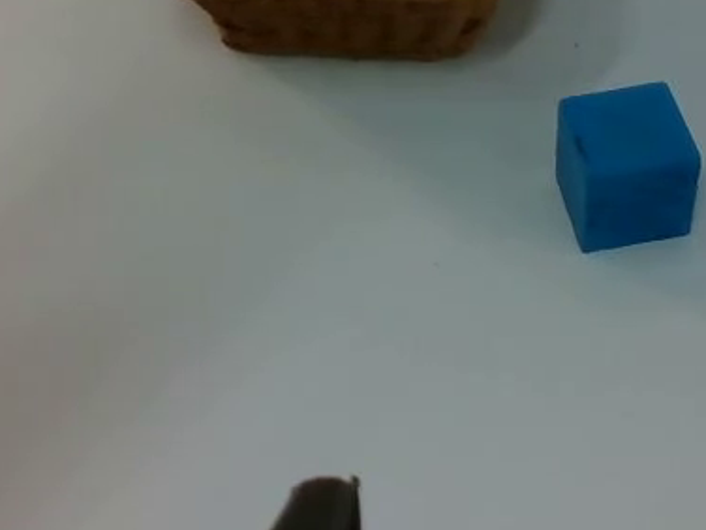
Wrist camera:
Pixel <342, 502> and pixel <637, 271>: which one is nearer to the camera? pixel <342, 502>
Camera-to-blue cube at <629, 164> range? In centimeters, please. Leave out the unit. 46.8
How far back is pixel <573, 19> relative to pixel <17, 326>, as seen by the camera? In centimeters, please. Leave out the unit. 9.2
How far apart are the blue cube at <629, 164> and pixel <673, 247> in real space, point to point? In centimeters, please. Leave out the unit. 5.3
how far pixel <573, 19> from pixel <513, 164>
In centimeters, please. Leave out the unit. 11.3
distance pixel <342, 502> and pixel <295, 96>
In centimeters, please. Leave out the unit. 49.5
